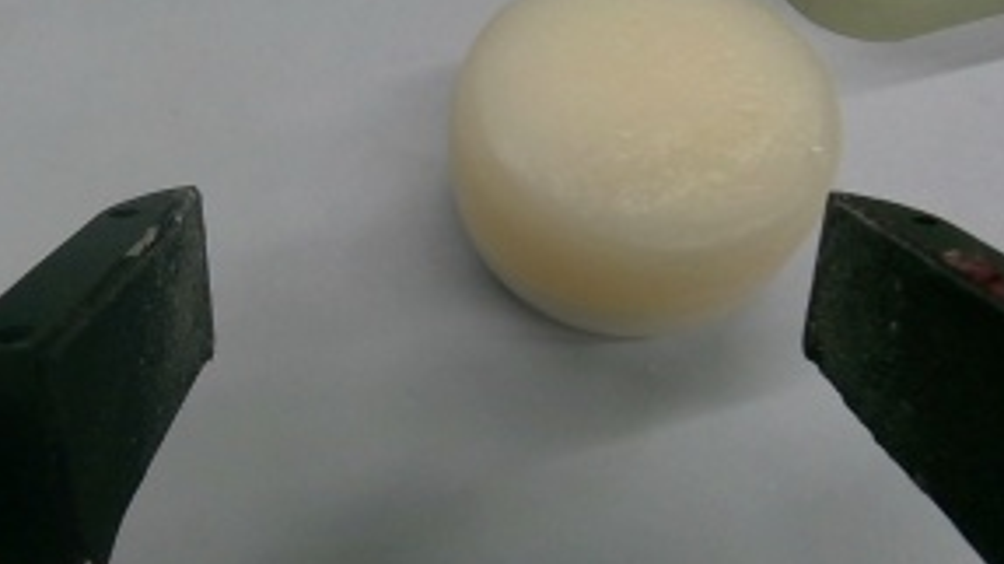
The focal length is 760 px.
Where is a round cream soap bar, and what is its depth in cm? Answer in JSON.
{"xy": [648, 166], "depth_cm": 11.6}
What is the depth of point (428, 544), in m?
0.123
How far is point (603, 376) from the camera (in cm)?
13.7
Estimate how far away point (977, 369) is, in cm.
6.9
